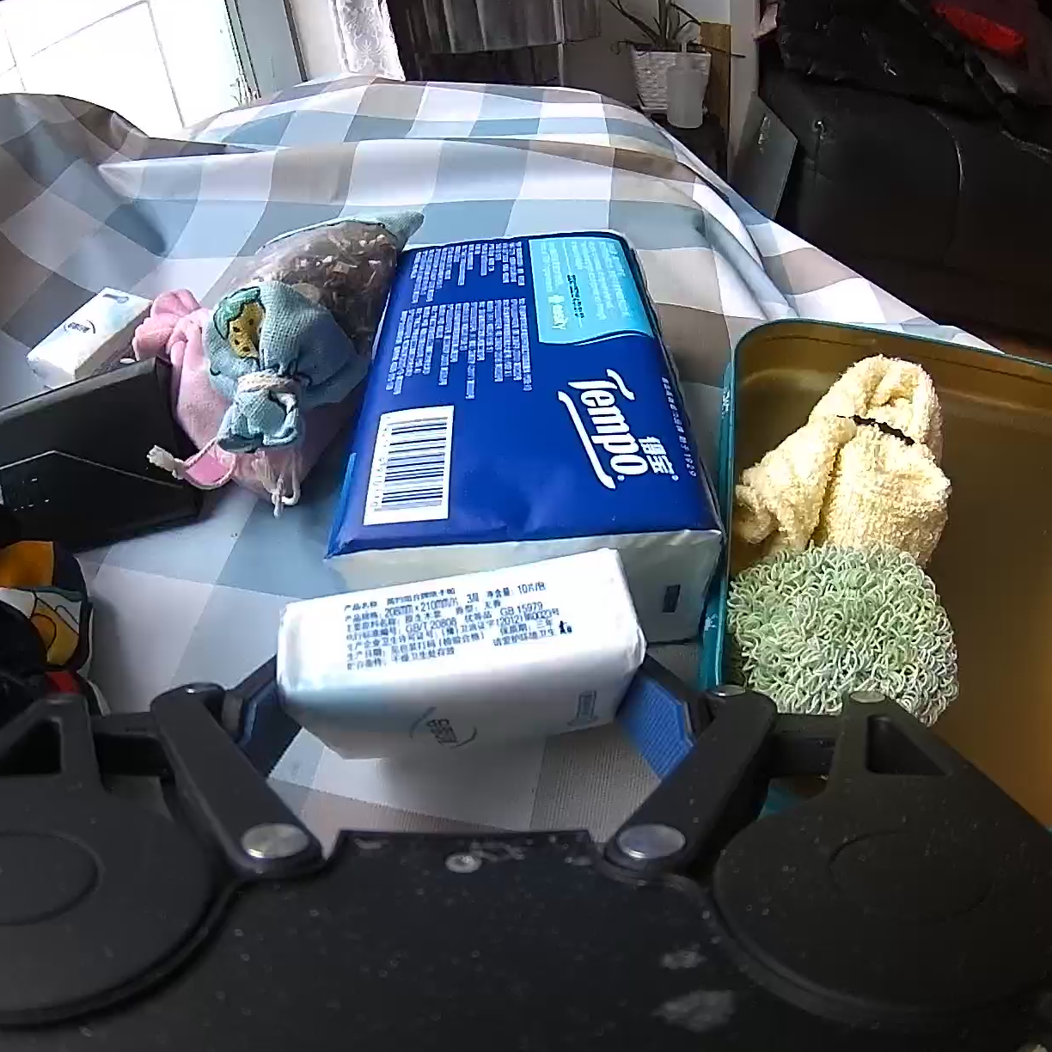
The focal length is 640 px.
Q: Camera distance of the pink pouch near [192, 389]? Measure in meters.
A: Roughly 0.227 m from the viewpoint.
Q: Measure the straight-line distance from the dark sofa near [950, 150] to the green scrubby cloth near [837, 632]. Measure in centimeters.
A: Somewhere around 97.5 cm.
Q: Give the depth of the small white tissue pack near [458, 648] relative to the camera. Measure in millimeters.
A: It's about 110 mm away.
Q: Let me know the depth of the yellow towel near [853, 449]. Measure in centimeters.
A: The yellow towel near [853, 449] sits about 16.6 cm away.
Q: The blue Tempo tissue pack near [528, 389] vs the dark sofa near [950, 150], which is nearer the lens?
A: That's the blue Tempo tissue pack.
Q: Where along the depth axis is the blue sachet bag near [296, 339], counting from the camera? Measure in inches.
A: The depth is 7.7 in.
